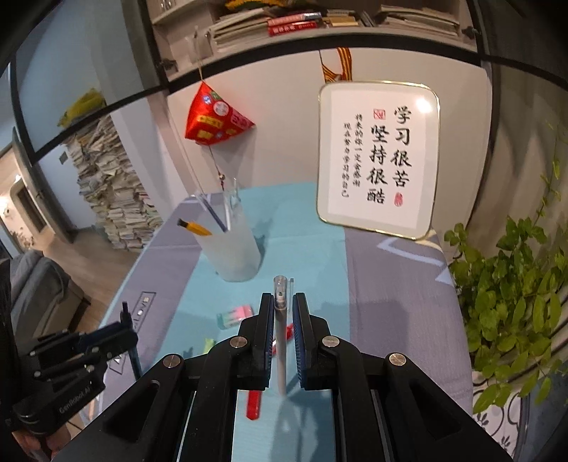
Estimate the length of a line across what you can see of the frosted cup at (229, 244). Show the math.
Physical size ≈ 7.1 cm
Edges: (204, 254), (252, 235)
Size in pixels = sqrt((252 - 204)^2 + (254 - 235)^2) = 52 px
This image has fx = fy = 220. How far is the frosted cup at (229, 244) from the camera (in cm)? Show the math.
Distance = focal length * physical size / size in pixels = 220 * 7.1 / 52 = 30.0 cm
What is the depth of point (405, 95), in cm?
22.9
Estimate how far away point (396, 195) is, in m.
0.291
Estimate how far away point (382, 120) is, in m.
0.263
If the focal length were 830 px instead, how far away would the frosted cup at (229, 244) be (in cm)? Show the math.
Distance = focal length * physical size / size in pixels = 830 * 7.1 / 52 = 113.3 cm
